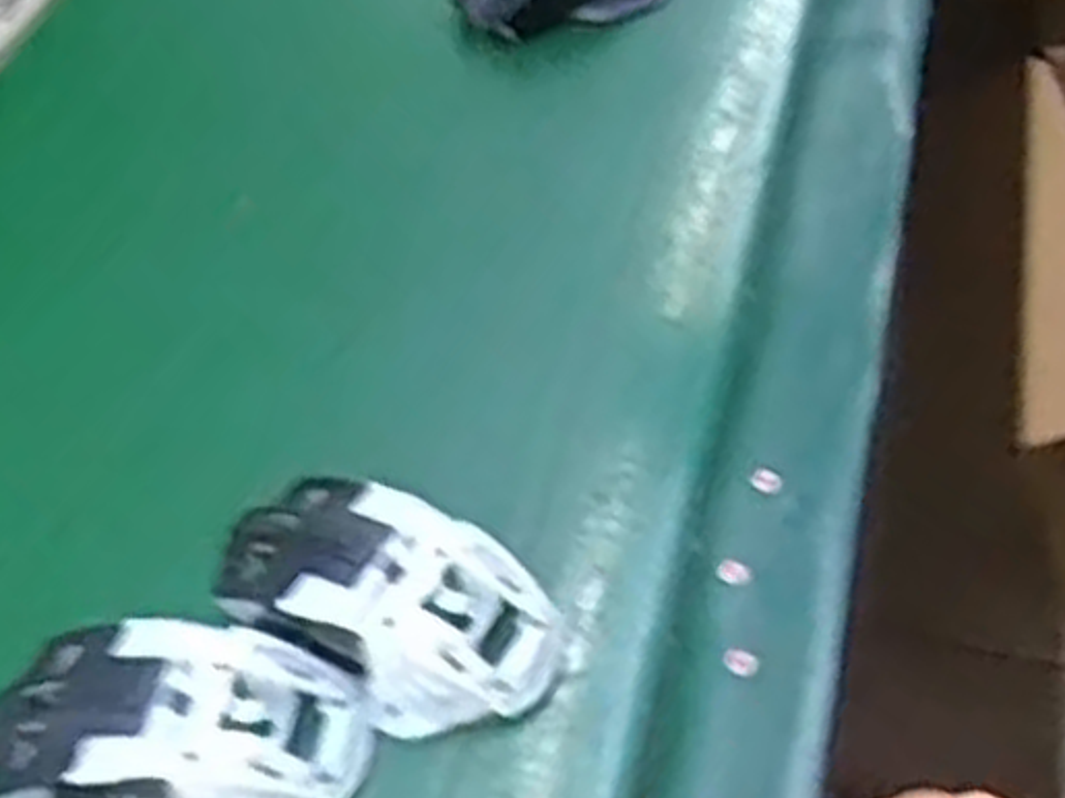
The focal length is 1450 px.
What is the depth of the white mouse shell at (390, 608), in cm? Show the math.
Edges: (263, 504), (535, 710)
Real size ~ 11.0 cm
Apparent size = sqrt((535 - 263)**2 + (710 - 504)**2) = 341 px
Depth = focal length * real size / apparent size = 1450 * 11.0 / 341 = 46.8 cm
